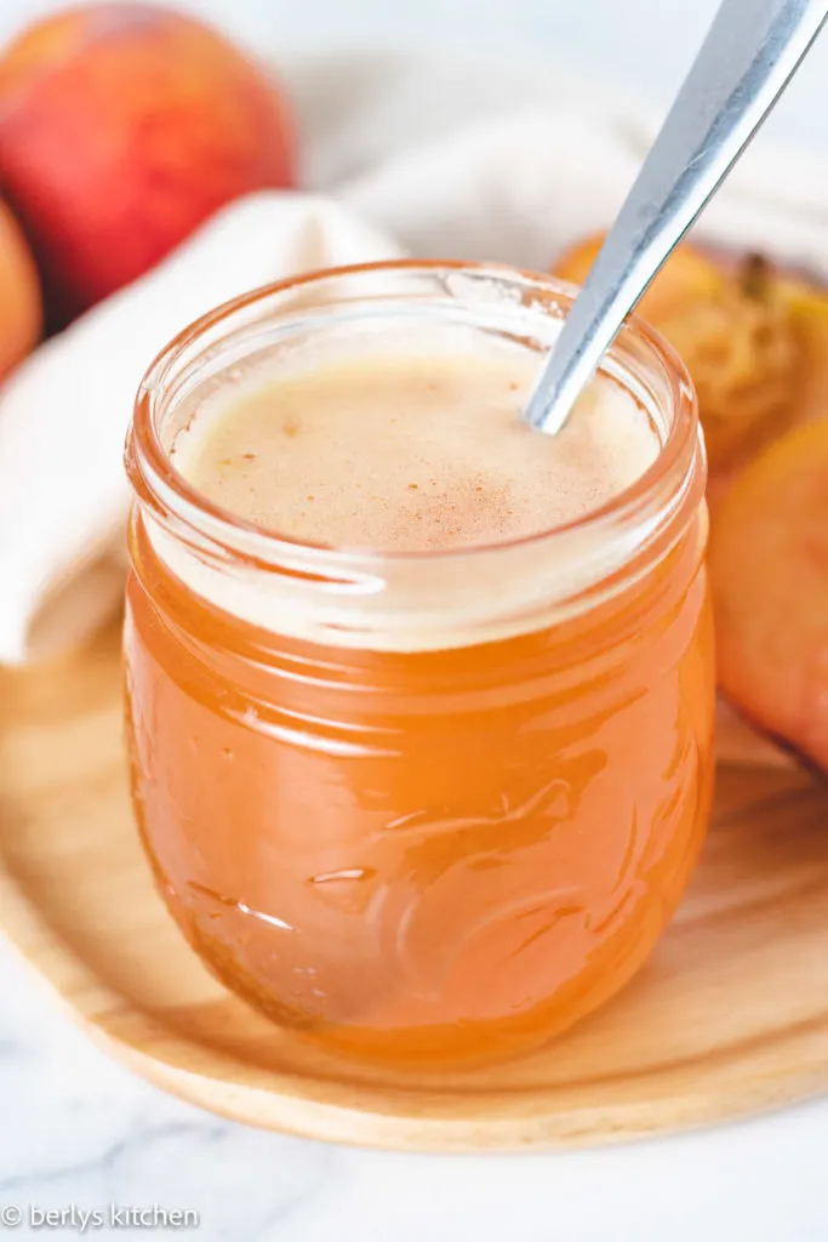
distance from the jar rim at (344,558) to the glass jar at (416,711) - 0.9 in.
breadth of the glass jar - 2.8 in.
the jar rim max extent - 2.7 in.
